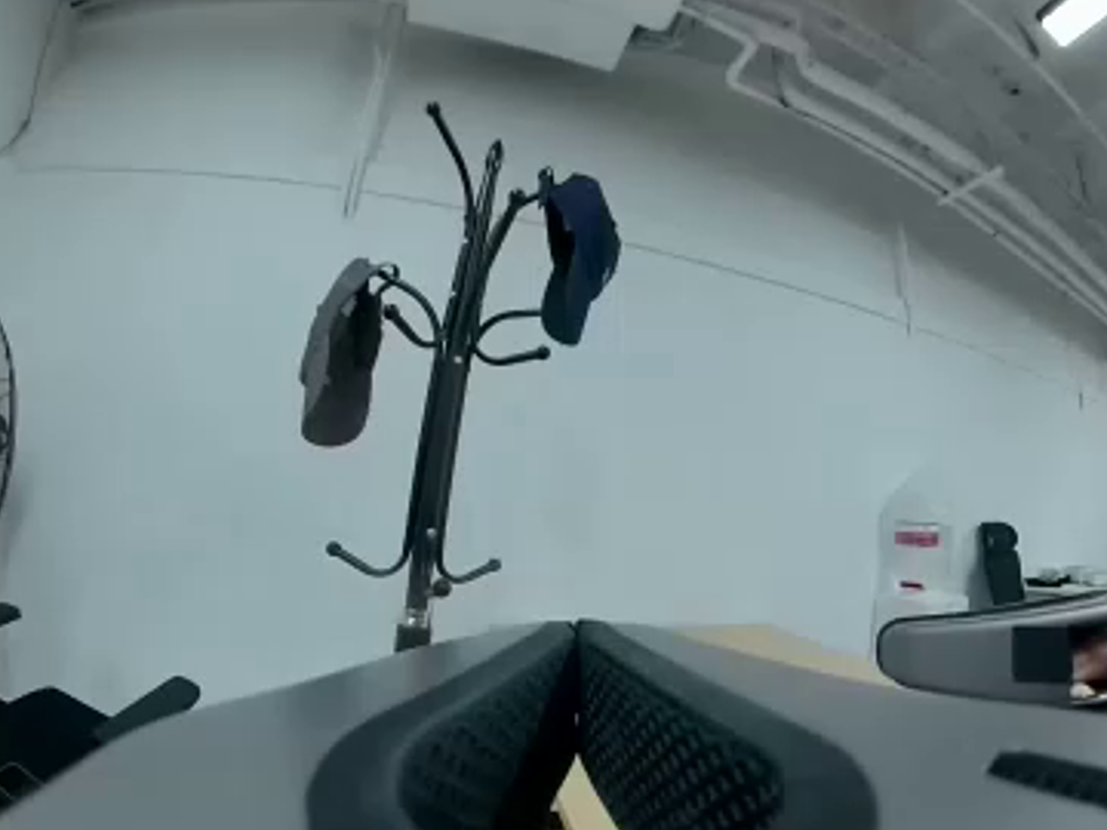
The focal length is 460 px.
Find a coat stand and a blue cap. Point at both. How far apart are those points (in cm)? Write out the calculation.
Coat stand: at (447, 398), depth ≈ 66.6 cm
Blue cap: at (576, 247), depth ≈ 67.1 cm
Gap in the image plane ≈ 29.3 cm
Depth gap = 67.1 − 66.6 = 0.5 cm
Distance = √(gap in the image plane² + depth gap²) = √(29.3² + 0.5²) = 29.3 cm
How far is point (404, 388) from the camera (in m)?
1.471
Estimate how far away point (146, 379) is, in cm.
126.5
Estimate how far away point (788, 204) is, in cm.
200.8
